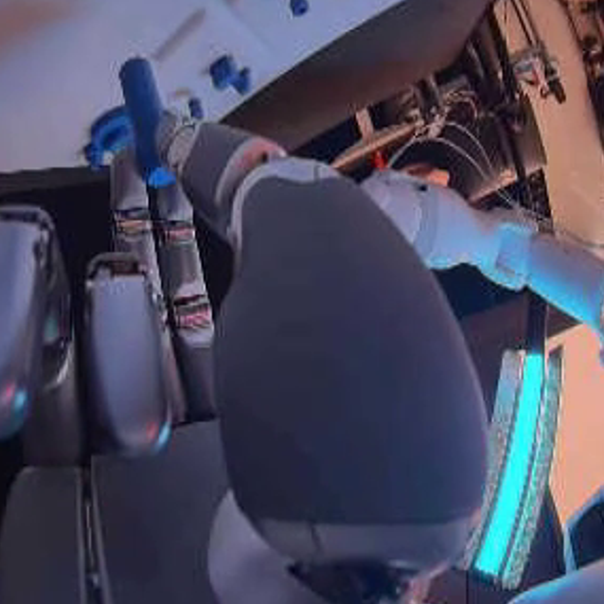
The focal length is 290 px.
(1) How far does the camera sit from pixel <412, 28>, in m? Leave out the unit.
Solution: 0.320
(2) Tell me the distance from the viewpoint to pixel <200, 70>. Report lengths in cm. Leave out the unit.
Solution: 20.8
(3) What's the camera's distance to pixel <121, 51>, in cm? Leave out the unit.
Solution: 13.7
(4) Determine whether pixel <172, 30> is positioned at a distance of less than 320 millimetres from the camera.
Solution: yes
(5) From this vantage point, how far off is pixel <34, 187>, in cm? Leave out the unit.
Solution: 20.7
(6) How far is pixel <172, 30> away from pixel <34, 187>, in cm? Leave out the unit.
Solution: 21.8
